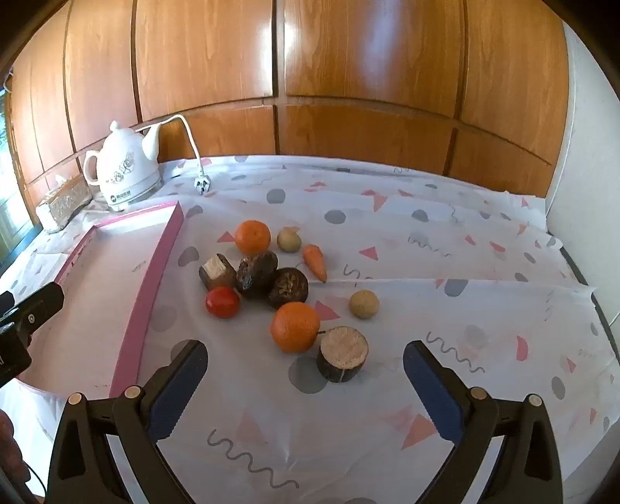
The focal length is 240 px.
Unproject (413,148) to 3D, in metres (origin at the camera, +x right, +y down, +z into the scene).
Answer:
(0.234, -0.264, 0.428)

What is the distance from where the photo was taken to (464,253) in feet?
0.943

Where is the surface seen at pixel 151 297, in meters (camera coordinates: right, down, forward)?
(-0.153, 0.027, 0.202)

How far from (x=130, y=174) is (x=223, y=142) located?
222 millimetres

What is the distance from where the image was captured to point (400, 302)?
221 mm

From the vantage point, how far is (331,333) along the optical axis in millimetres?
167

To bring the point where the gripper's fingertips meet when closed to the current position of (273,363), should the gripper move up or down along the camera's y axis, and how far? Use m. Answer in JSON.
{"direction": "down", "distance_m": 0.035}

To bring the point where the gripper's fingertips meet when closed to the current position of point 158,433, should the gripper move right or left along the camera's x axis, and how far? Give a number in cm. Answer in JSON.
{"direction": "left", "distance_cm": 4.8}

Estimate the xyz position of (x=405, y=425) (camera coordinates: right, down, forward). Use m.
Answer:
(0.072, 0.110, 0.133)

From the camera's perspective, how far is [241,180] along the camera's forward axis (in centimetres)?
43.7

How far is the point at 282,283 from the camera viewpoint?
8.22 inches

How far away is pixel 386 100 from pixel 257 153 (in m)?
0.305

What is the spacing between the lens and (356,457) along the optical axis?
119 millimetres

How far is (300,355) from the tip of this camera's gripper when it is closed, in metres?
0.059

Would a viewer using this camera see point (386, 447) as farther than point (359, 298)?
No

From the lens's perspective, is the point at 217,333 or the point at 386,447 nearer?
the point at 386,447

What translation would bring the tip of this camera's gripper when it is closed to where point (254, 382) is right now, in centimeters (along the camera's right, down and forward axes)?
(-3.8, 4.6, 3.1)

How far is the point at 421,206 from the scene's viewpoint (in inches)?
13.64

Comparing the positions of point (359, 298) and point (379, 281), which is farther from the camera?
point (379, 281)

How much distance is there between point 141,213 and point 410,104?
0.539 metres

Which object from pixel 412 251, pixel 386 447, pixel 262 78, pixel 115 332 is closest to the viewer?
pixel 386 447

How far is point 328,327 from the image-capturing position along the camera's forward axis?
0.663ft

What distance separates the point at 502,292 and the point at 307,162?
0.430m

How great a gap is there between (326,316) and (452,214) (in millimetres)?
293

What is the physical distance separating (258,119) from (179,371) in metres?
0.510

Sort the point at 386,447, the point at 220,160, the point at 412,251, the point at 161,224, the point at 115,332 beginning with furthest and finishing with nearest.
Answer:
1. the point at 220,160
2. the point at 161,224
3. the point at 412,251
4. the point at 115,332
5. the point at 386,447

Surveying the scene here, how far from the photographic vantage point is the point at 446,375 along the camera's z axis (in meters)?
0.073
